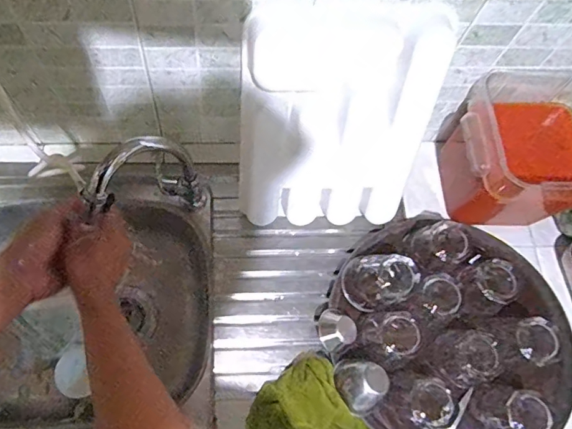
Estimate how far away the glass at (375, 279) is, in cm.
64.8
